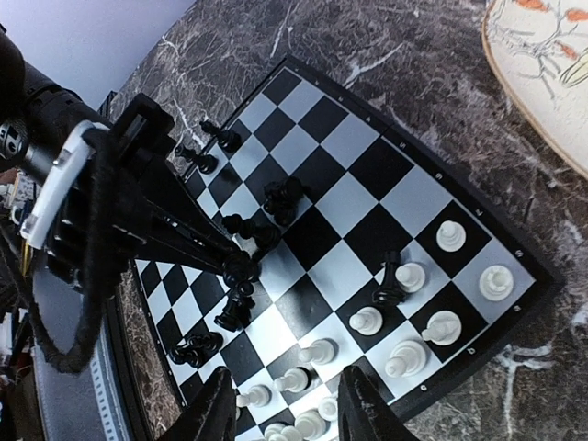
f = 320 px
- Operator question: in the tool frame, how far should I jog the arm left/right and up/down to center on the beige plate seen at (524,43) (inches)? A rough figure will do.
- Right by 6 inches, up by 5 inches
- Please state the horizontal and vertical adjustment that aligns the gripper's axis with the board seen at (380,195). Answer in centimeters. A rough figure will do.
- Right by 6 centimeters, up by 2 centimeters
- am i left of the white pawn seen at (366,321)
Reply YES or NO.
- YES
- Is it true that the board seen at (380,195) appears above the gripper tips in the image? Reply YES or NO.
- YES
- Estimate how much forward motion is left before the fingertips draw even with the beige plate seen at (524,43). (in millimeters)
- 126 millimeters
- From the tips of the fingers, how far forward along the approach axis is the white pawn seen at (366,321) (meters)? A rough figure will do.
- 0.06 meters
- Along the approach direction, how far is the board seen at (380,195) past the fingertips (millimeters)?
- 111 millimeters
